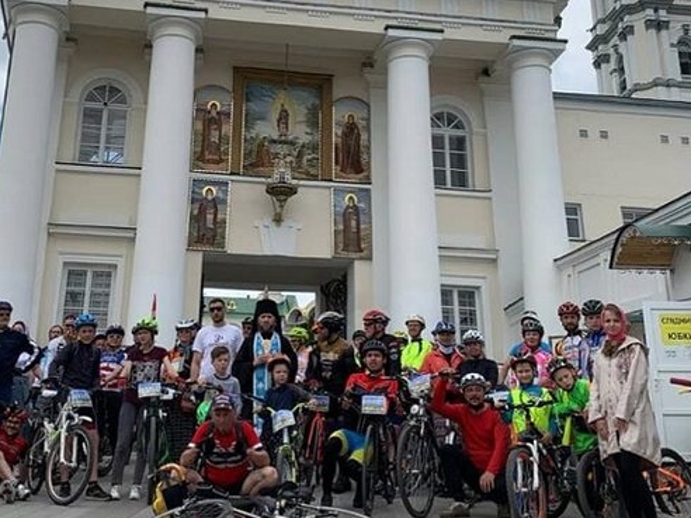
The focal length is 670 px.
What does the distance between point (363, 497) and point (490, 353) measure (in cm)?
1065

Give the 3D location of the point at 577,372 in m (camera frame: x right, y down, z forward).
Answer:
(2.29, 1.13, 6.89)

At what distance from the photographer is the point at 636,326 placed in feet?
39.4

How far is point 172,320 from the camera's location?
44.4 feet

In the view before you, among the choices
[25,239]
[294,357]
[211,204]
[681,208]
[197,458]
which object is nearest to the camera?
[197,458]

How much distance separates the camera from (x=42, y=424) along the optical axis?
22.5ft

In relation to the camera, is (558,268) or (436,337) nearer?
(436,337)

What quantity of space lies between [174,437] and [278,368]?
4.47 feet

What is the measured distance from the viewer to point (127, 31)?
53.2ft

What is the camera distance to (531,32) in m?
17.1

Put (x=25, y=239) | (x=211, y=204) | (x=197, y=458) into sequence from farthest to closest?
(x=211, y=204) > (x=25, y=239) > (x=197, y=458)

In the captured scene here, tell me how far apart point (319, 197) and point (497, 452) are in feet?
36.2

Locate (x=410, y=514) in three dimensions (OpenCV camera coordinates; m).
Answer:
(0.60, 2.38, 6.36)

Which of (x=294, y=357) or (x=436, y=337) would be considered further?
(x=436, y=337)

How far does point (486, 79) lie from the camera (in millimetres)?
18268

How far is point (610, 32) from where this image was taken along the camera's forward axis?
5263 cm

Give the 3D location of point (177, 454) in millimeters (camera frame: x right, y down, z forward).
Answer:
(-1722, 2003, 6822)

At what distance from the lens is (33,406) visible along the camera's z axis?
7668mm

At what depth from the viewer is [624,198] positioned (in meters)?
18.7

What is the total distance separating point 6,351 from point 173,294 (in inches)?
265

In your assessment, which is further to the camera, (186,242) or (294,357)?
(186,242)

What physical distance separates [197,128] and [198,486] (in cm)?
1230

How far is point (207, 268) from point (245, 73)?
517 centimetres
